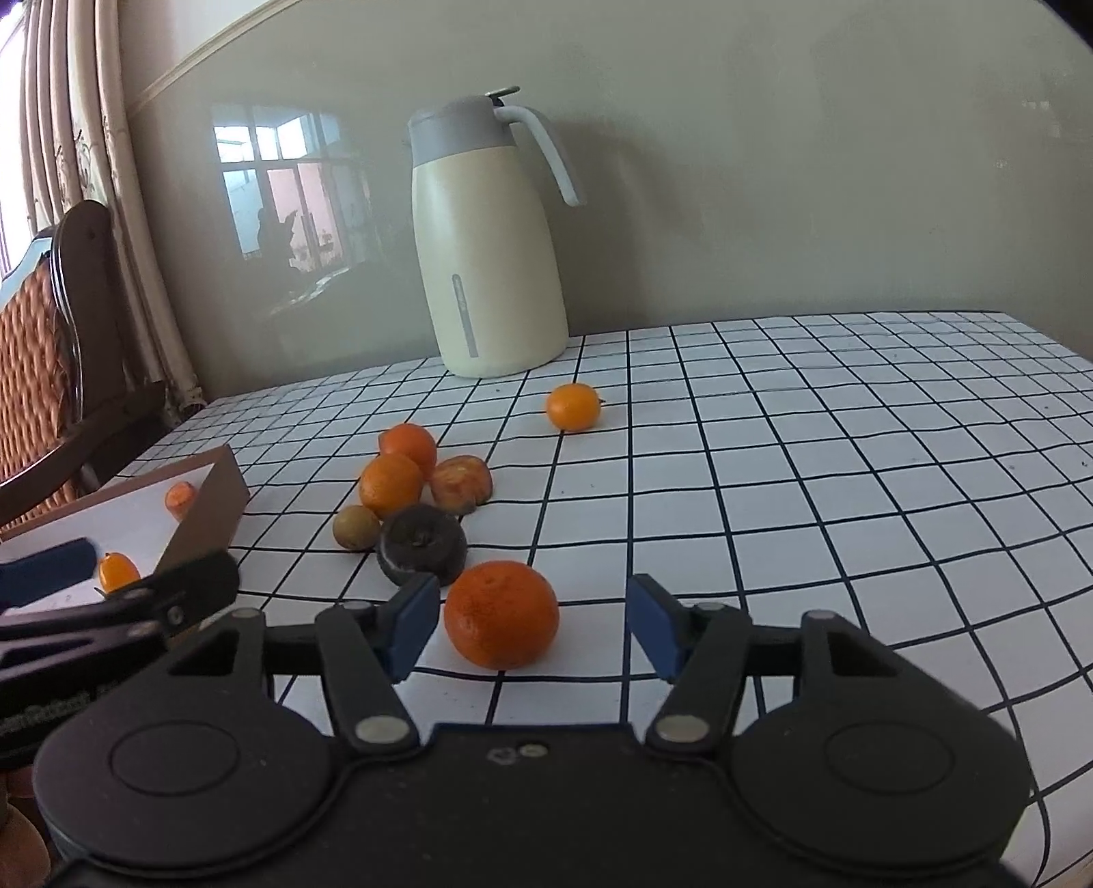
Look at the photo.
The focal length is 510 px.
Q1. Checking: how far is the box near (127, 519) from the orange near (499, 608)?
A1. My estimate is 14.3 inches.

Q2. Let's figure out how wide the brown fruit near (461, 482) is.
A2. Somewhere near 1.4 inches.

Q3. Which is at less depth: the box near (127, 519) or the brown fruit near (461, 482)?
A3. The brown fruit, it seems.

Q4. If I'm looking through this camera, how far away is the orange near (499, 608)?
A4. Its depth is about 6.7 inches.

